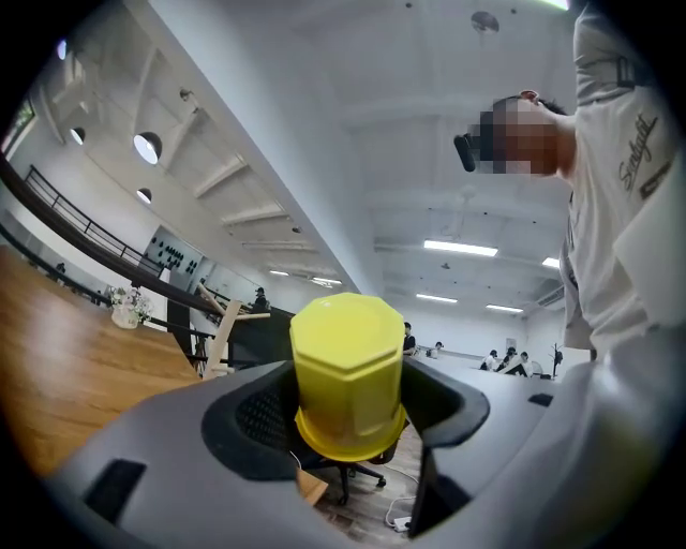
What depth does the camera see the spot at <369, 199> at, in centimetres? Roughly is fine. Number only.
309
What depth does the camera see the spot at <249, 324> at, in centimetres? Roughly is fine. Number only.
99
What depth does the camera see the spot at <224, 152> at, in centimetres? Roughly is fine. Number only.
272
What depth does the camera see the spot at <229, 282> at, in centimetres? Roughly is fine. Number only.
597
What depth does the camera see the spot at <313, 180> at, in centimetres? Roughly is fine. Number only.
174
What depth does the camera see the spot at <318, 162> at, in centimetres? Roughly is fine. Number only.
175
